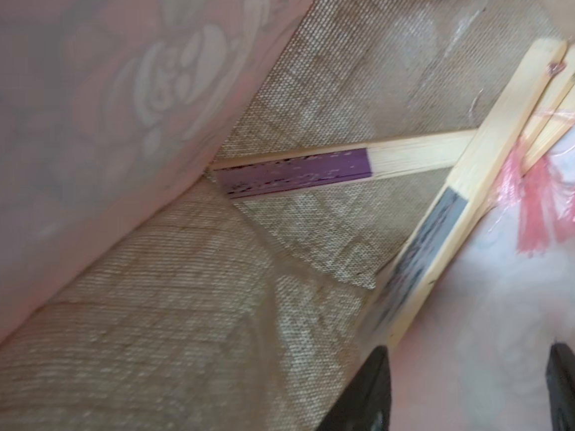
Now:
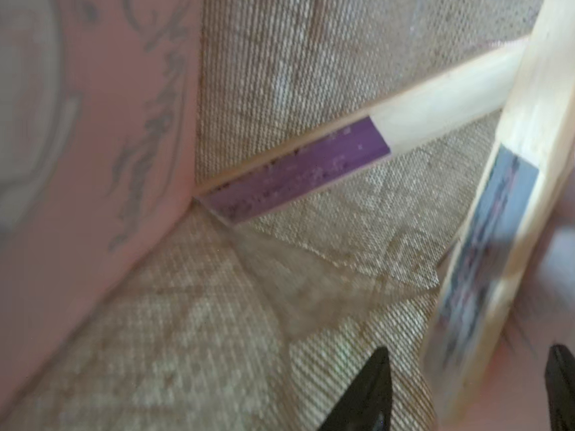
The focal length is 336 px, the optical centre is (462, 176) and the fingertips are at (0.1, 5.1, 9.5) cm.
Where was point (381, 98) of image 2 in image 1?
[377, 140]
